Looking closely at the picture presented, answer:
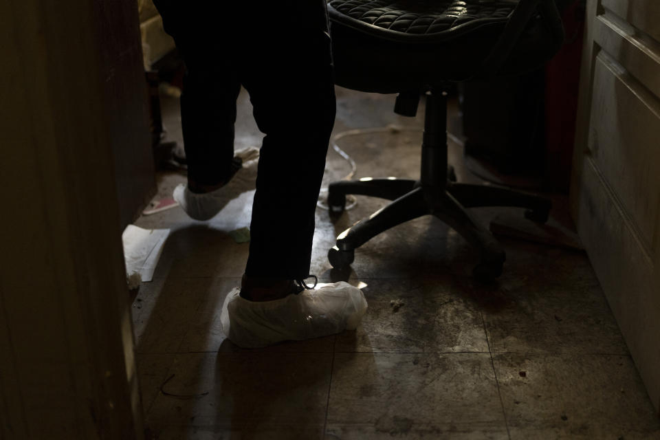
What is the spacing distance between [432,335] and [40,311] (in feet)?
2.36

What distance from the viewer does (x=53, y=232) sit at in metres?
0.78

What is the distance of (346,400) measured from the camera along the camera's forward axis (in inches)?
43.6

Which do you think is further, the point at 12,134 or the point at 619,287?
the point at 619,287

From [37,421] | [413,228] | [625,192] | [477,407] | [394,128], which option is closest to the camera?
[37,421]

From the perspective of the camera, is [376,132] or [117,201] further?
[376,132]

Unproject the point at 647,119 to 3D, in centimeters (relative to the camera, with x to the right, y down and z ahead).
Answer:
(53, -17, 115)

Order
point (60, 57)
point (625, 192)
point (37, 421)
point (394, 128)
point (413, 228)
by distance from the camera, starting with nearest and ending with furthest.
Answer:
point (60, 57) → point (37, 421) → point (625, 192) → point (413, 228) → point (394, 128)

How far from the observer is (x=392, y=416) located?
1066 millimetres

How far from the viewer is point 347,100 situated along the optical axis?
304cm

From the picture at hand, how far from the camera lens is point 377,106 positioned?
2.93 metres

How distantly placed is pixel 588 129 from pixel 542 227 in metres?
0.26

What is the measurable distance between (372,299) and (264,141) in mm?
451

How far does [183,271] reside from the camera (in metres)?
1.55

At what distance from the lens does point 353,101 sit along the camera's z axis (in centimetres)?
303

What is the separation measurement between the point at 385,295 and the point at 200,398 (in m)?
0.47

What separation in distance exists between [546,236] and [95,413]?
1.16 m

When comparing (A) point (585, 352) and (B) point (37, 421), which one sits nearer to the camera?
(B) point (37, 421)

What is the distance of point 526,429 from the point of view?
1.03m

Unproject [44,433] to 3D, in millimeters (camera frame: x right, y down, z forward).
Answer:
(-364, 272, 884)

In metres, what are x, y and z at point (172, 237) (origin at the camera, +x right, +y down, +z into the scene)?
(-0.39, 0.04, 1.72)

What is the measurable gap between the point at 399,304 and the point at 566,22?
0.97 metres

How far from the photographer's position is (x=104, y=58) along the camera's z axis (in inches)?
58.5
